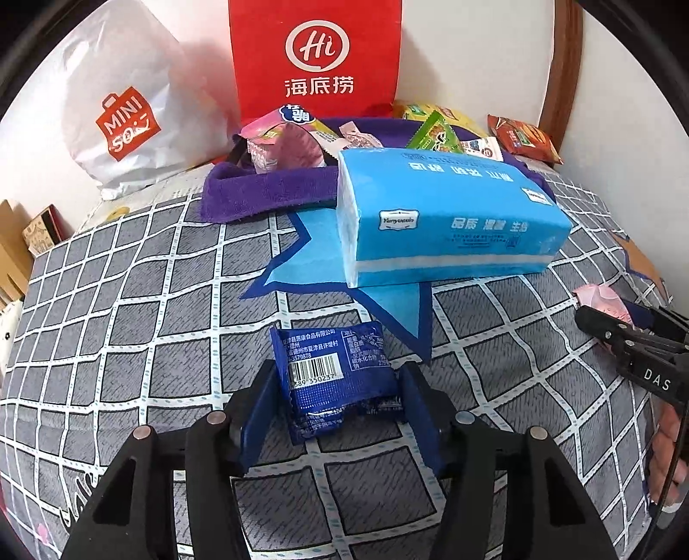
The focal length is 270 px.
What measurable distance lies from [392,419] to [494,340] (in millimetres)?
75

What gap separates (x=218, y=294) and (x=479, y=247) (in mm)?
160

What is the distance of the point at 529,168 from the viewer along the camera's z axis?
1.110 ft

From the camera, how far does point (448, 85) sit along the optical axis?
364mm

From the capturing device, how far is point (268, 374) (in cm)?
10.1

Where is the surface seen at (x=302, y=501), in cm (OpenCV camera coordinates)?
(-1.5, 7.9, 8.1)

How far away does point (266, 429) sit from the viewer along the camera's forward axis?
0.084m

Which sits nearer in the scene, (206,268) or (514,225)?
(514,225)

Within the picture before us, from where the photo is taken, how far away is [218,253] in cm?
17.6

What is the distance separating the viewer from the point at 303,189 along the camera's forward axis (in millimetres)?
188

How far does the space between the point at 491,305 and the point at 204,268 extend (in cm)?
19.4

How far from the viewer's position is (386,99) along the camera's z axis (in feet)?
0.982

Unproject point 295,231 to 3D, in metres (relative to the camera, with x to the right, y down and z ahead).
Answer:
(-0.033, -0.051, 0.190)

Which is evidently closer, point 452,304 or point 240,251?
point 452,304

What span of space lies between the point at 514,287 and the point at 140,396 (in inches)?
9.62

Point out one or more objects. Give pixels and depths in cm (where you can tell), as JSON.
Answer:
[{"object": "pink packet", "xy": [603, 300]}, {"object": "grey checked bedspread", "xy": [129, 302], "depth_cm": 14.7}, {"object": "white plastic bag", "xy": [129, 112]}, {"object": "dark blue snack packet", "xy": [334, 379], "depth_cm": 10.6}, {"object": "red paper bag", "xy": [317, 56]}]

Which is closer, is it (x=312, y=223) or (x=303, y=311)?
(x=303, y=311)

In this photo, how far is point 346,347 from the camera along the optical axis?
115mm
